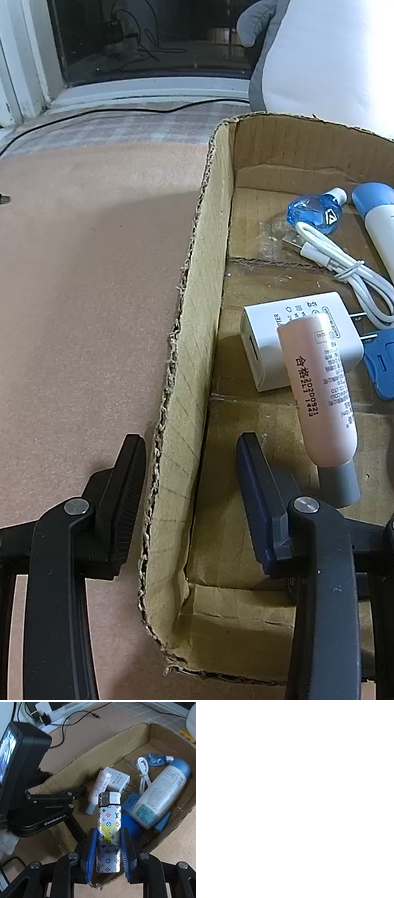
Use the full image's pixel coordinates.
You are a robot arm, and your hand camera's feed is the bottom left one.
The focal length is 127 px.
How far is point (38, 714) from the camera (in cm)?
32.0
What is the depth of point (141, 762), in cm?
22.3
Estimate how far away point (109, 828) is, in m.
0.114
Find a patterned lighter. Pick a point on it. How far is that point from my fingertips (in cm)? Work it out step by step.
Where the fingertips would meet: at (109, 833), depth ≈ 12.9 cm
Patterned lighter: at (109, 831), depth ≈ 11.4 cm
Forward = object depth − fingertip depth = 11.4 − 12.9 = -1.5 cm
Right of the fingertips ≈ -0.1 cm
Down from the fingertips ≈ -0.7 cm
Straight-line distance = √(forward² + right² + down²) = √((-1.5)² + (-0.1)² + (-0.7)²) = 1.7 cm
